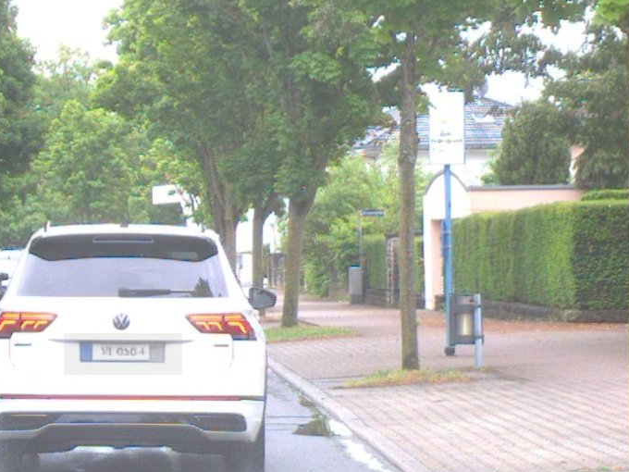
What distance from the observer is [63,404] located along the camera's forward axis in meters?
18.8

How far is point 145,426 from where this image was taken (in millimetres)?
18853

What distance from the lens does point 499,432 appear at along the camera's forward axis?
2499 centimetres

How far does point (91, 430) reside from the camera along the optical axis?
18.8 metres

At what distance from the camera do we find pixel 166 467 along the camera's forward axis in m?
18.9

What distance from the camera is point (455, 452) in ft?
74.9

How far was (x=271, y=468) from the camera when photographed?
18.8 m

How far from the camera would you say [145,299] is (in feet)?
62.1
